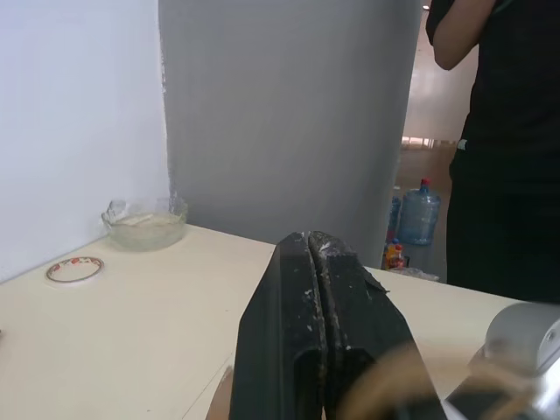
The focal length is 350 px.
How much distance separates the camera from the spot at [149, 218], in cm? 75.4 cm.
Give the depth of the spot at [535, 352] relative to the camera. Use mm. 201 mm.
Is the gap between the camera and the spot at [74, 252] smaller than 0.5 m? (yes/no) No.
